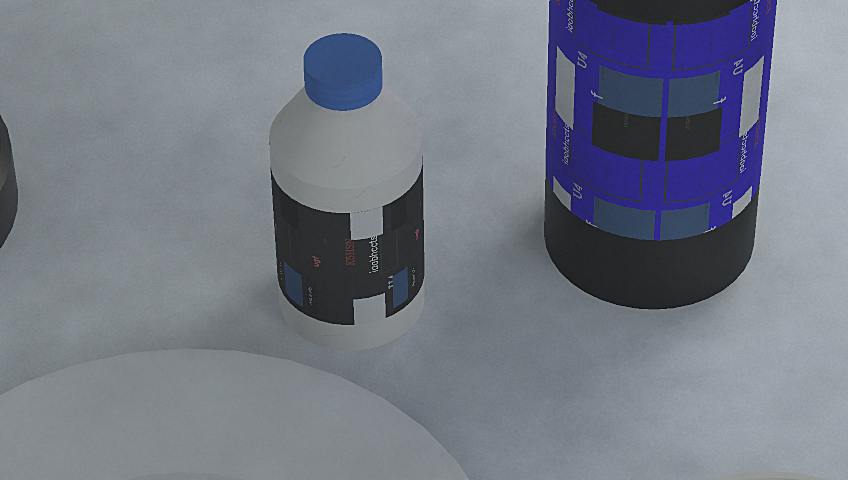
Q: depth from camera for the bottle near (348, 201)
Roughly is fine.
A: About 116 centimeters.
Q: What's the distance from my viewpoint to pixel (698, 57)? Roughly is fine.
A: About 114 centimeters.
Q: What's the depth of pixel (718, 87) in this frame? Roughly is fine.
A: About 116 centimeters.
Q: Depth reading at pixel (798, 194)? Roughly is fine.
A: About 128 centimeters.
Q: distance from camera to pixel (482, 451)? Roughly is fine.
A: About 118 centimeters.
